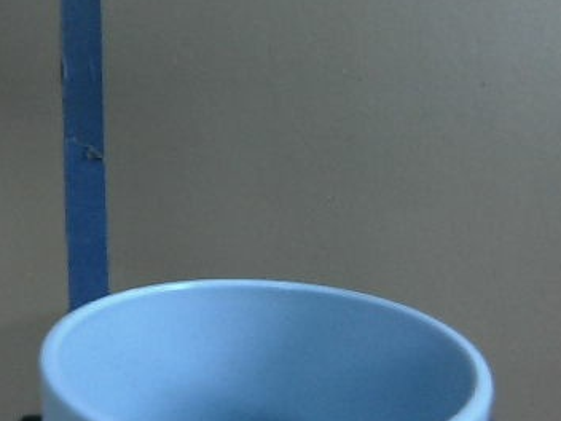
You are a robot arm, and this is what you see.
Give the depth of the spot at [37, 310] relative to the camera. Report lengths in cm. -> Approximately 17.7 cm.
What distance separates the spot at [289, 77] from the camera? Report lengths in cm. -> That's 19.1 cm.
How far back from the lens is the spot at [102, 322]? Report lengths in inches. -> I'd estimate 6.4 in.
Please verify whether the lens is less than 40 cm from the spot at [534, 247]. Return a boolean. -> True
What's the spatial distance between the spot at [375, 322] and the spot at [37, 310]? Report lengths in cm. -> About 8.1 cm apart.
